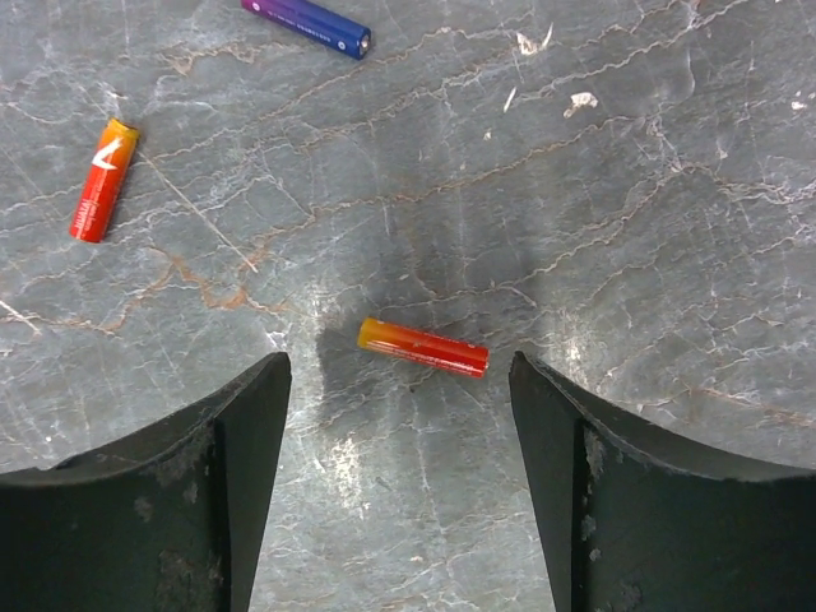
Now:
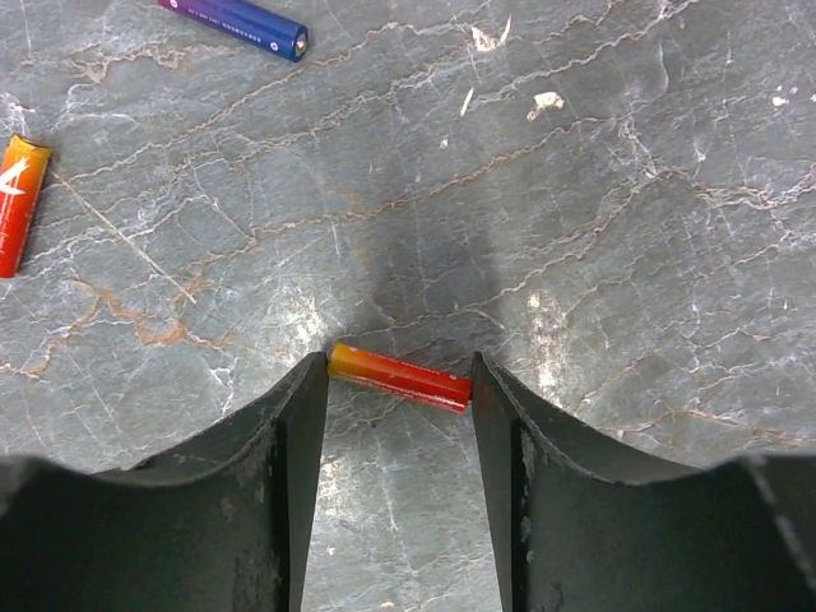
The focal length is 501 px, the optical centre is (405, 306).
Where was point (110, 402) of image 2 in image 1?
[175, 359]
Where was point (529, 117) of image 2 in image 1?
[566, 115]
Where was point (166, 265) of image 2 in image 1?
[233, 237]
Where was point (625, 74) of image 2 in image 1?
[655, 78]
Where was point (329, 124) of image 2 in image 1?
[385, 115]
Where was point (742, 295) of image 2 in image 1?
[758, 282]
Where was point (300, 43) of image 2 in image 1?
[364, 44]
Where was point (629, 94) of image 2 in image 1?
[658, 96]
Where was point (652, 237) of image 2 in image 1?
[675, 227]
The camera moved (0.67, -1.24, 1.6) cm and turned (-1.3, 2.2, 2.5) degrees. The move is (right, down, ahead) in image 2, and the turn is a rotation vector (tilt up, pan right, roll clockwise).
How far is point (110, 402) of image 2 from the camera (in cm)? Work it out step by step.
Match in image 1: (175, 359)
Lens distortion: small
Corrected for the turn = (175, 359) rotated by (1.3, -2.2, -2.5) degrees = (154, 359)
Parallax in x = 154 - 110 = 44 px
Pixels from centre = 154 - 405 = -251 px
Depth = (focal length * move right - pixels from centre * move ahead) / parallax = (501 * 0.67 - (-251) * 1.6) / 44 = (335.67 - (-401.6)) / 44 = 737.27 / 44 = 16.8 cm
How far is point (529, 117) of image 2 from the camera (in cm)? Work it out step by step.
Match in image 1: (566, 115)
Lens distortion: small
Corrected for the turn = (566, 115) rotated by (1.3, -2.2, -2.5) degrees = (538, 98)
Parallax in y = 98 - 117 = -19 px
Pixels from centre = 98 - 306 = -208 px
Depth = (focal length * move down - pixels from centre * move ahead) / parallax = (501 * (-1.24) - (-208) * 1.6) / (-19) = (-621.24 - (-332.8)) / (-19) = -288.44 / (-19) = 15.2 cm
